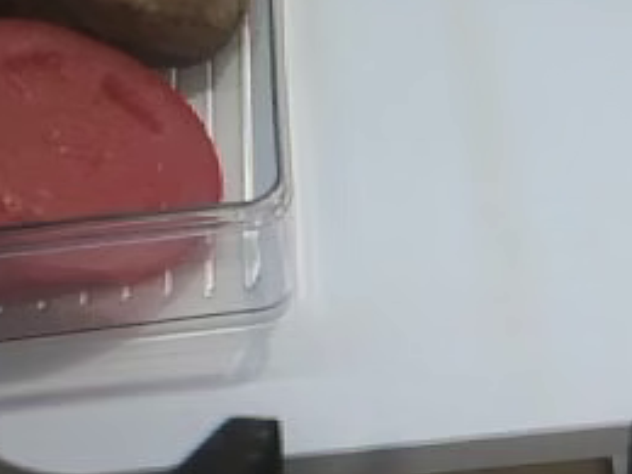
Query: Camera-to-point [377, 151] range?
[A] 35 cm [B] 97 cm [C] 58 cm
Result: [A]
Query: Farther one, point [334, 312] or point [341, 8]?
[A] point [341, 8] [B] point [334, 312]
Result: [A]
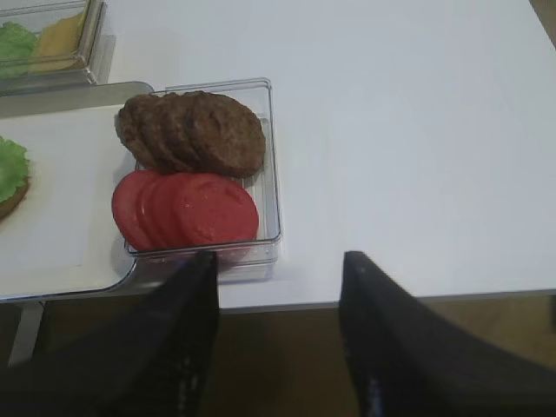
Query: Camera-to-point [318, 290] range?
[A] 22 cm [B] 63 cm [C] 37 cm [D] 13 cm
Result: [C]
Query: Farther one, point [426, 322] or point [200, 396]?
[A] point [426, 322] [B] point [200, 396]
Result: [B]
